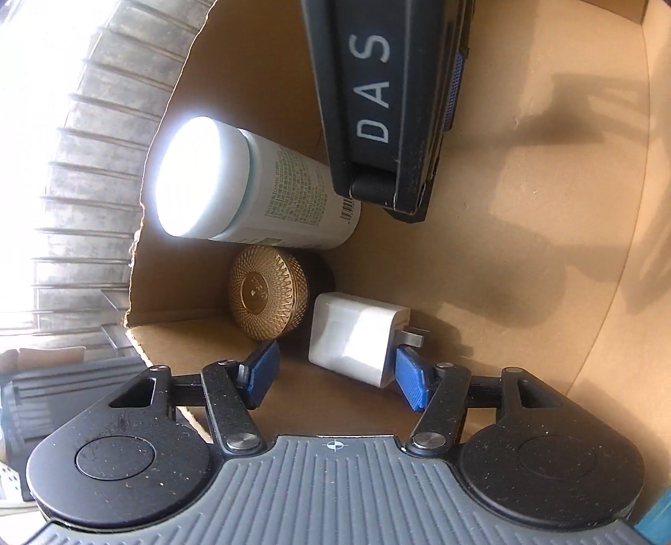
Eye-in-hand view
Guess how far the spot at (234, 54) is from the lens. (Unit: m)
It's roughly 0.180 m from the lens.

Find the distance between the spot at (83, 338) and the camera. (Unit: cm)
The camera is 132.4 cm from the spot at (83, 338).

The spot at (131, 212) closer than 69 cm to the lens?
nope

